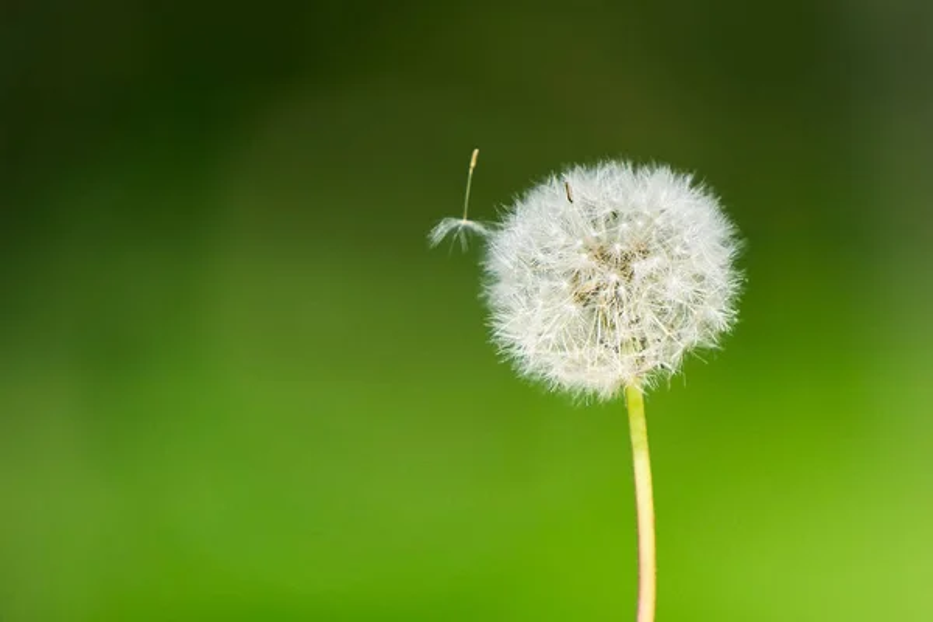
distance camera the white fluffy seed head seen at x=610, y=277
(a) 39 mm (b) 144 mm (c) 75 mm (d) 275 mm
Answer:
(b)
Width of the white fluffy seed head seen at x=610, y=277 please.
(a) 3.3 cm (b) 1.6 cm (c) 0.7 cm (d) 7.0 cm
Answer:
(a)
